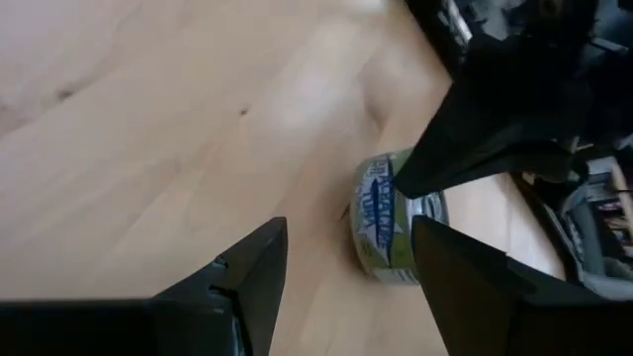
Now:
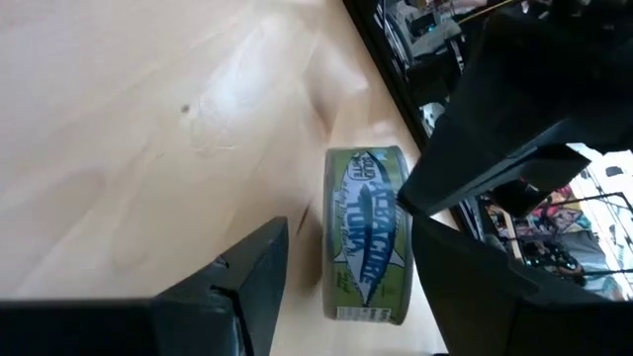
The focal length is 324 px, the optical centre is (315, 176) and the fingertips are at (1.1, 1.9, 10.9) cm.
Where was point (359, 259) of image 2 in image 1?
[373, 231]
